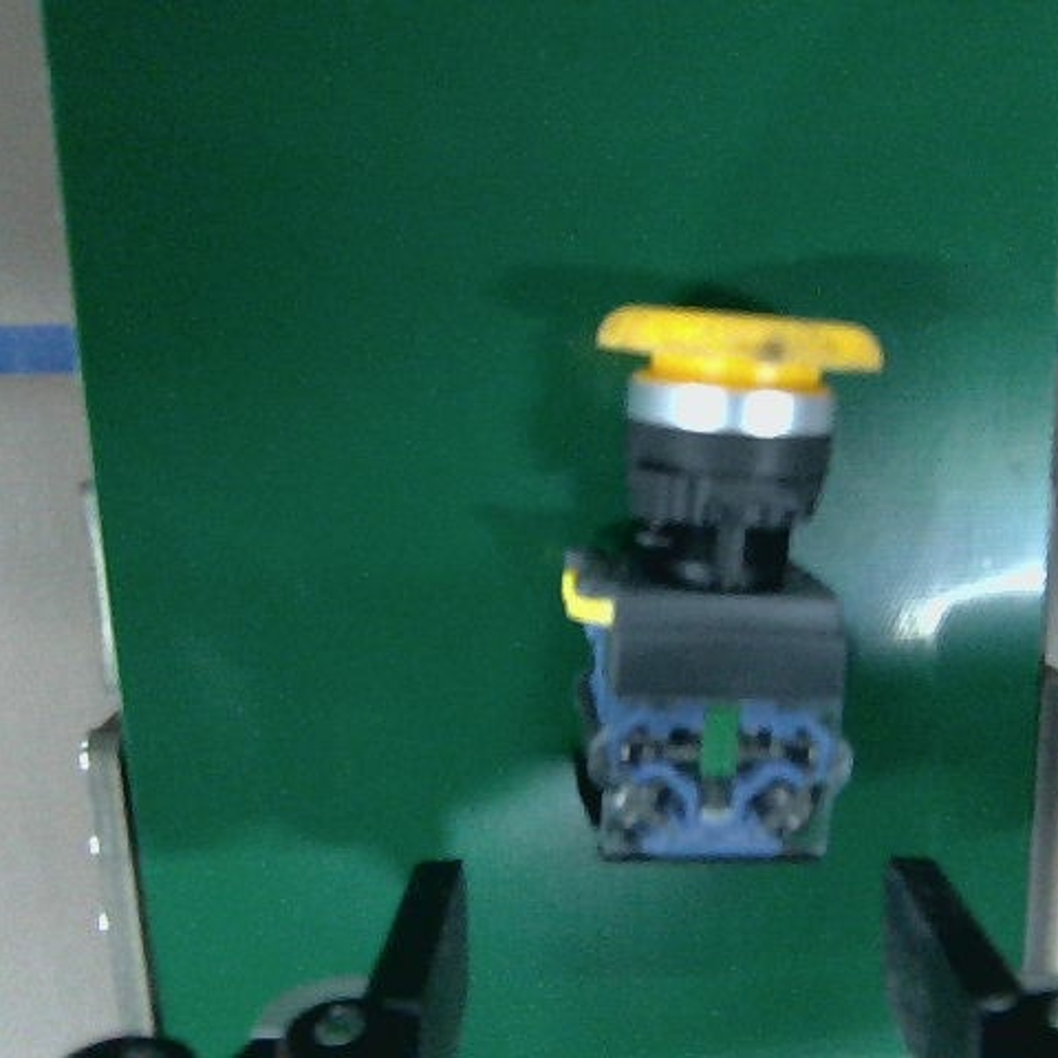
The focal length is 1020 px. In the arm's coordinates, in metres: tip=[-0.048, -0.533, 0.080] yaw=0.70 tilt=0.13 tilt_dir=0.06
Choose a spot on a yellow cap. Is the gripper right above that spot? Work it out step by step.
Yellow cap: pixel (737, 351)
Spot straight below the gripper: (670, 864)
Error right in the picture ≈ 0.005 m
Error up in the picture ≈ 0.085 m
Picture right, in the arm's axes = (cos(yaw), sin(yaw)) = (cos(0.70), sin(0.70)) = (0.765, 0.644)
Picture up, in the arm's axes = (-sin(yaw), cos(yaw)) = (-0.644, 0.765)
Move = error right · picture right + error up · picture up = 0.005 · (0.765, 0.644) + 0.085 · (-0.644, 0.765) = (-0.051, 0.068) m
Goal = tip + move = (-0.048, -0.533) + (-0.051, 0.068) = (-0.099, -0.465) m
Distance to move = √((-0.051)² + 0.068²) = 0.085 m
Lined up (within 0.02 m)? 0.085 ≥ 0.02, so no
